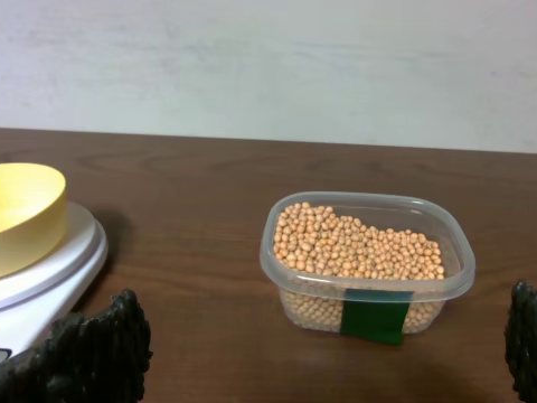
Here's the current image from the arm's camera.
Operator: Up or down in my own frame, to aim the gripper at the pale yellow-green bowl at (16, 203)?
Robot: Down
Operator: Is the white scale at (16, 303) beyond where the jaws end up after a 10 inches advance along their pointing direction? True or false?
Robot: False
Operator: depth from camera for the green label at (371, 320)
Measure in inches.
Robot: 10.7 inches
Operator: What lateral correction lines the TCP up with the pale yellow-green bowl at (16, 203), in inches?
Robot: Left: 10.8 inches
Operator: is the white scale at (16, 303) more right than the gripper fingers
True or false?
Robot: False
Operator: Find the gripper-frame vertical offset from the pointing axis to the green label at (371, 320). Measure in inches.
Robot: Down: 4.9 inches
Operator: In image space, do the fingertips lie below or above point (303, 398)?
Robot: Above
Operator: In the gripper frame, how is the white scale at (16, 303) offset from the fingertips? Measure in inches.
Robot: Left: 8.9 inches, down: 4.3 inches, forward: 5.4 inches
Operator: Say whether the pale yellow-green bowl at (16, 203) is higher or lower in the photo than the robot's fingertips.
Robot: Higher
